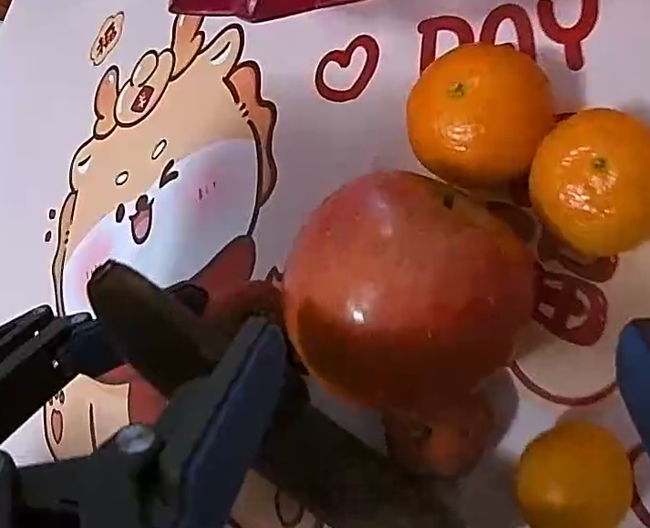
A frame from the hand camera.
farther target (point 285,198, the red apple at 408,287): point 285,198
point 479,90 camera distance: 14.4 cm
sensor-to-point 518,435 distance: 15.6 cm
proximity winner point 78,31 vs point 171,222: point 171,222
measured depth of point 245,191: 23.4 cm
point 414,429 depth from viewpoint: 14.9 cm
